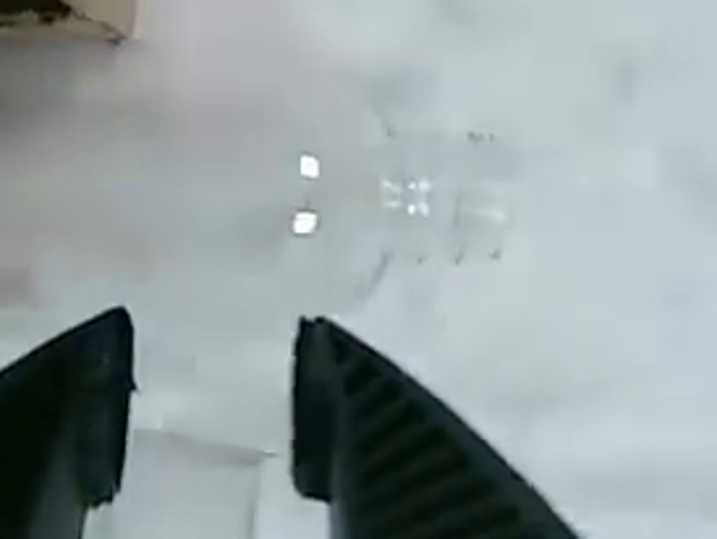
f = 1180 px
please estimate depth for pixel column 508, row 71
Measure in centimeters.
19.9 cm from the camera.
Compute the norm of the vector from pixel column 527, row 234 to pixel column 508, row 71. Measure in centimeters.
They're about 2.7 cm apart.
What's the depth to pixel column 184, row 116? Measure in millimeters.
197 mm or so.
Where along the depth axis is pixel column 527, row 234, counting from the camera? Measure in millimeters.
I'd estimate 202 mm.
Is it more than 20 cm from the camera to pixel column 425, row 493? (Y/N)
N
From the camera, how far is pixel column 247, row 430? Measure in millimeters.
203 mm, roughly.
